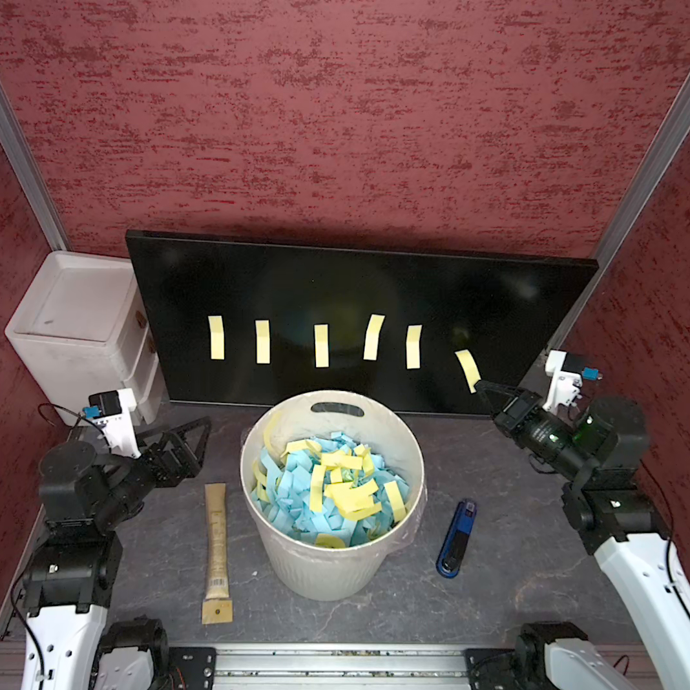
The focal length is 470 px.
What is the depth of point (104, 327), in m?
0.913
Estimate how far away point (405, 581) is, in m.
0.850
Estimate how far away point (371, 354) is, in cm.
71.6
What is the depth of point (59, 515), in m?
0.494
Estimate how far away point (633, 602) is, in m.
0.484
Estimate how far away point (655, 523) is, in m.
0.513
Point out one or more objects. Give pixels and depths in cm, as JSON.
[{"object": "beige plastic waste bin", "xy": [314, 572], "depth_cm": 68.7}]
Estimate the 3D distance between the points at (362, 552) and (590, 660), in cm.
32.2
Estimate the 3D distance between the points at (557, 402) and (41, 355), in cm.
88.4
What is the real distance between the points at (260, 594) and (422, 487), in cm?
38.8
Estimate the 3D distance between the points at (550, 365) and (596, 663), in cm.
38.4
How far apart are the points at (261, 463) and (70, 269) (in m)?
0.652
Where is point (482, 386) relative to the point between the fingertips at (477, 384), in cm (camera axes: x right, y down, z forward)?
0.5, 0.3, -0.9
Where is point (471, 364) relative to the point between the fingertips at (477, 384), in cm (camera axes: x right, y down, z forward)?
-0.5, -3.1, 1.4
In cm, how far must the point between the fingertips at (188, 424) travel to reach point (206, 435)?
5.8
